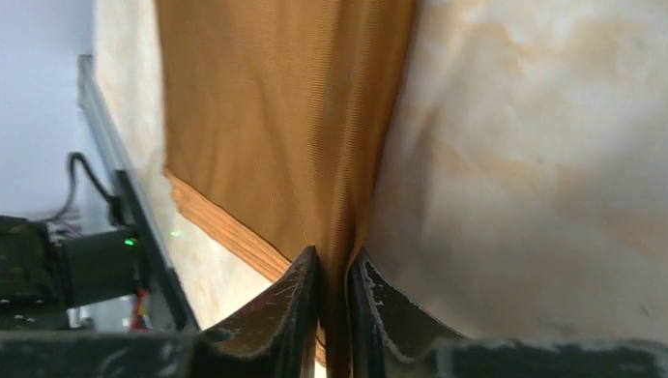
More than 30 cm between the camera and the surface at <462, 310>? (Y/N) N
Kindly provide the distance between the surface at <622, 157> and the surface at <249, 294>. roughly 20.2 cm
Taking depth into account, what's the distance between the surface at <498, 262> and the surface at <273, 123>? roughly 12.2 cm
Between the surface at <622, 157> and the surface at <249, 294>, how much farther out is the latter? roughly 15.5 cm
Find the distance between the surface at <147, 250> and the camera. roughly 36.9 cm
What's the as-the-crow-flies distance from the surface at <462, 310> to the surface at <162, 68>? roughly 27.4 cm
